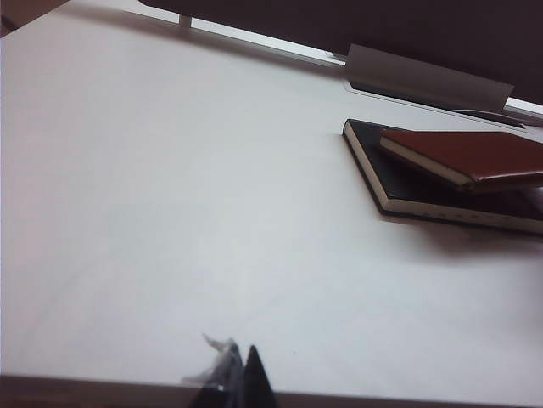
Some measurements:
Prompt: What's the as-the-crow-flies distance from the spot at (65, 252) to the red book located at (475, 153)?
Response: Roughly 39.3 centimetres.

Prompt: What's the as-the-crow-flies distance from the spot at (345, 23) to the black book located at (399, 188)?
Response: Roughly 48.1 centimetres.

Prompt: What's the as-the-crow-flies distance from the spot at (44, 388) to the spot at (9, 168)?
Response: Roughly 19.2 centimetres.

